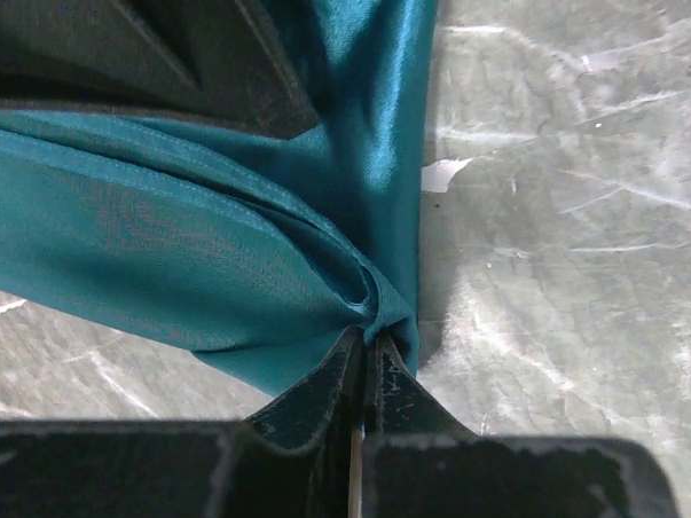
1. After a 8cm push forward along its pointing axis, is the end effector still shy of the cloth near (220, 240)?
no
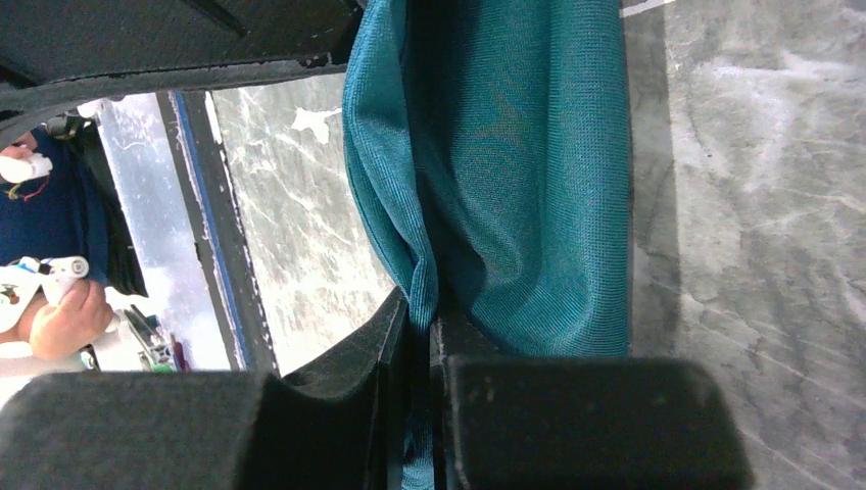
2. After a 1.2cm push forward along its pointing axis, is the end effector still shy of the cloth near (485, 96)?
yes
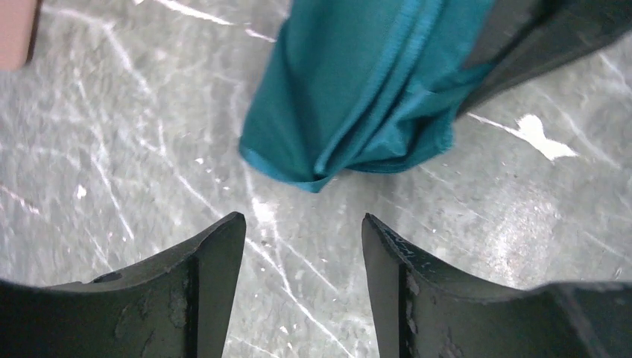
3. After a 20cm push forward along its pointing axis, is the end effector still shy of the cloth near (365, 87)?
no
